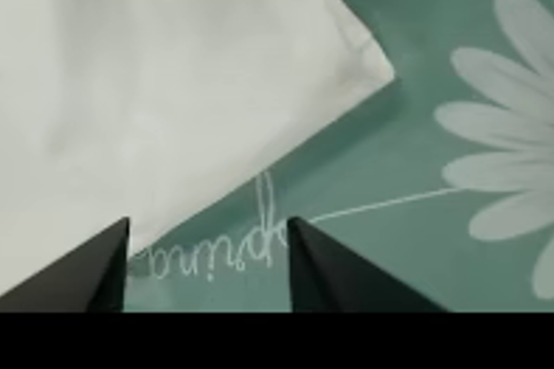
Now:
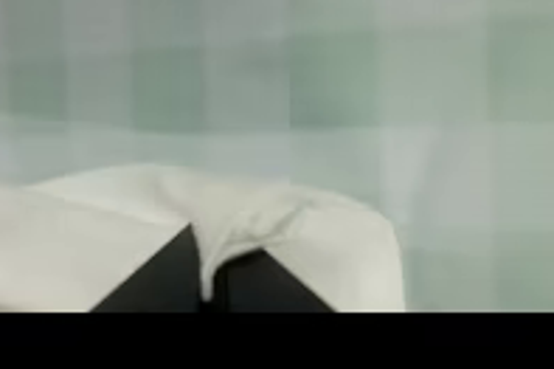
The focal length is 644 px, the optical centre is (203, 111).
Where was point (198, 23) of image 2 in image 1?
out of view
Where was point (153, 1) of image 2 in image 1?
out of view
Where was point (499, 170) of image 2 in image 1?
out of view
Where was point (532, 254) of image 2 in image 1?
out of view
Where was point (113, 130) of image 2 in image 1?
out of view
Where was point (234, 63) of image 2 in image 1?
out of view
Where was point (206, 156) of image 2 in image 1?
out of view
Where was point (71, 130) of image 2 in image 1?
out of view
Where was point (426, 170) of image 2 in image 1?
out of view
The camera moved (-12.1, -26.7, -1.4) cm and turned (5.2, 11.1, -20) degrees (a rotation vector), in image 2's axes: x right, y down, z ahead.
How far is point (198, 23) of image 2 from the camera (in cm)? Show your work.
In image 1: out of view, so can't triangulate
Estimated depth ≈ 29.9 cm
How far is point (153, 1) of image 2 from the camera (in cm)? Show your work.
In image 1: out of view, so can't triangulate
Estimated depth ≈ 30.7 cm
